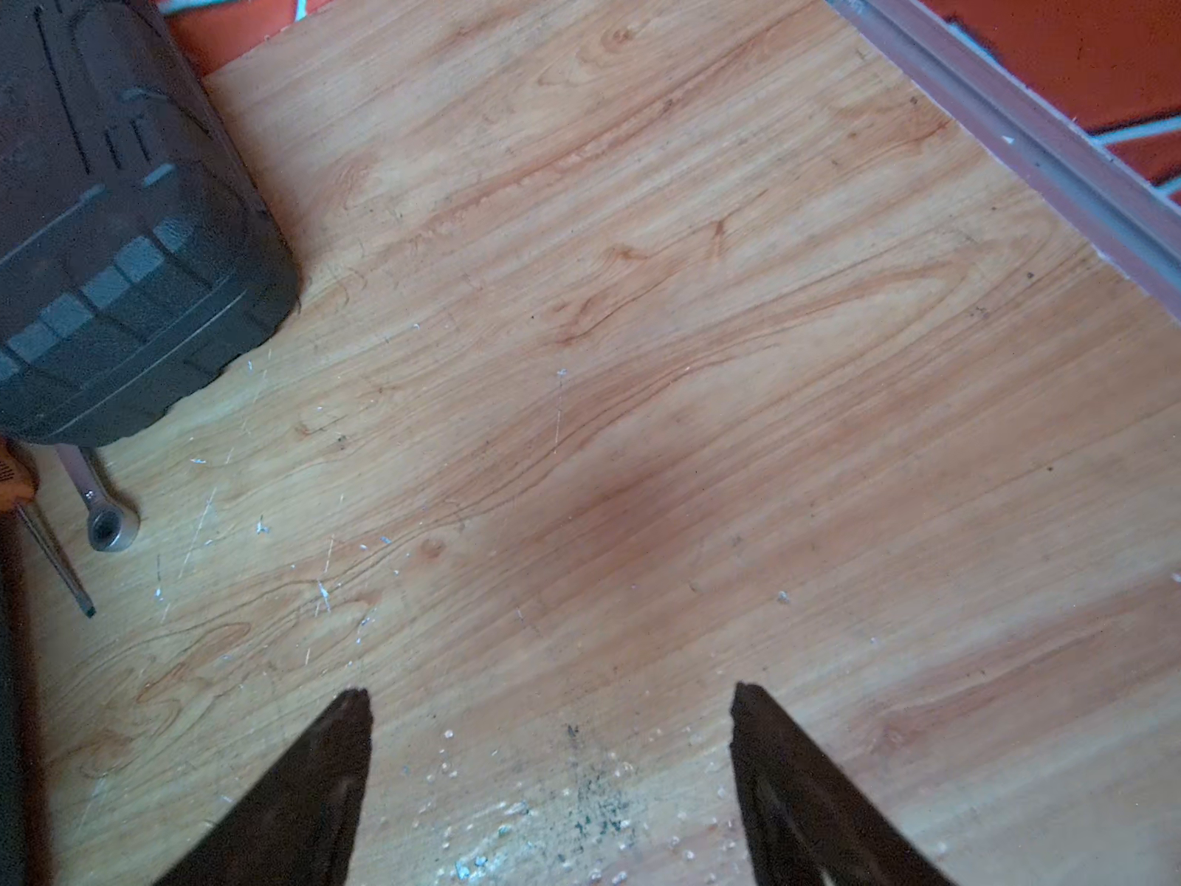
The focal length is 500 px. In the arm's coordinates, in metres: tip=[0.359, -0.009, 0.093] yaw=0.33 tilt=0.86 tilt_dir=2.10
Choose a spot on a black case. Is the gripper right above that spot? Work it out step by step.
Black case: at (92, 266)
Going straight down, the gripper lands at: (609, 684)
Offset right in the picture ≈ -0.177 m
Offset up in the picture ≈ 0.131 m
Picture right, in the arm's axes = (cos(yaw), sin(yaw)) = (cos(0.33), sin(0.33)) = (0.946, 0.324)
Picture up, in the arm's axes = (-sin(yaw), cos(yaw)) = (-0.324, 0.946)
Move = offset right × picture right + offset up × picture up = -0.177 × (0.946, 0.324) + 0.131 × (-0.324, 0.946) = (-0.210, 0.067) m
Target = tip + move = (0.359, -0.009) + (-0.210, 0.067) = (0.149, 0.058) m
Distance to move = √((-0.210)² + 0.067²) = 0.220 m
Lined up (within 0.02 m)? 0.220 ≥ 0.02, so no
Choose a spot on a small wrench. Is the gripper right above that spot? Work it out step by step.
Small wrench: at (112, 524)
Going straight down, the gripper lands at: (609, 684)
Offset right in the picture ≈ -0.219 m
Offset up in the picture ≈ 0.056 m
Picture right, in the arm's axes = (cos(yaw), sin(yaw)) = (cos(0.33), sin(0.33)) = (0.946, 0.324)
Picture up, in the arm's axes = (-sin(yaw), cos(yaw)) = (-0.324, 0.946)
Move = offset right × picture right + offset up × picture up = -0.219 × (0.946, 0.324) + 0.056 × (-0.324, 0.946) = (-0.225, -0.018) m
Target = tip + move = (0.359, -0.009) + (-0.225, -0.018) = (0.134, -0.027) m
Distance to move = √((-0.225)² + (-0.018)²) = 0.226 m
Lined up (within 0.02 m)? 0.226 ≥ 0.02, so no
